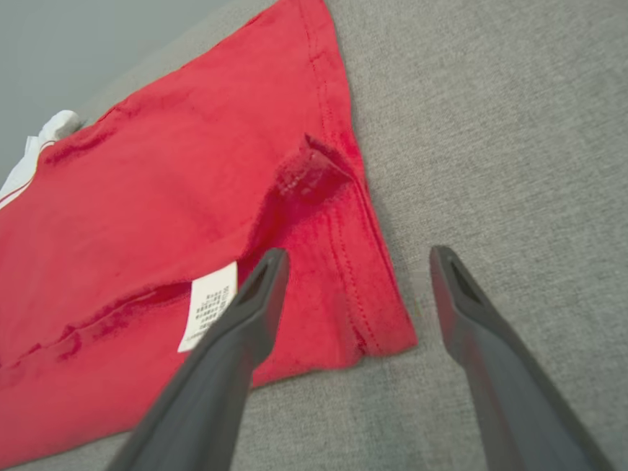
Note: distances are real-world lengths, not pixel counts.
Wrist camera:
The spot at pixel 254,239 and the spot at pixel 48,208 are 23.1 cm apart.
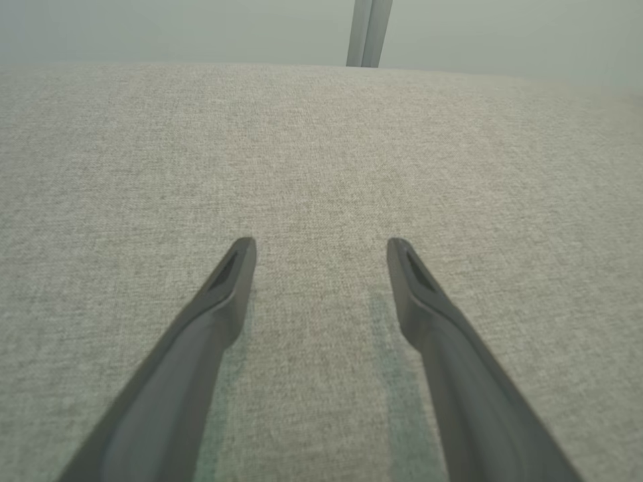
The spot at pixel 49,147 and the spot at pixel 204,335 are 15.4 cm apart.
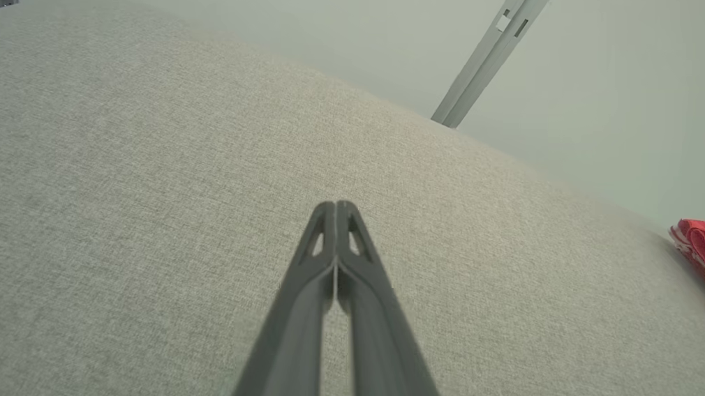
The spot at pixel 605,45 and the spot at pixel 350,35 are 50.4 cm apart.
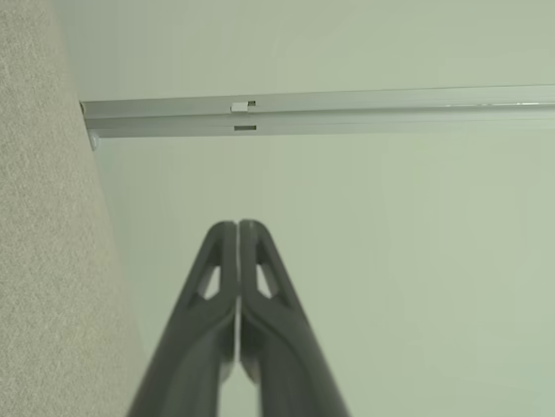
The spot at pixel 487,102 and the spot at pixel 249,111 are 33.1 cm apart.
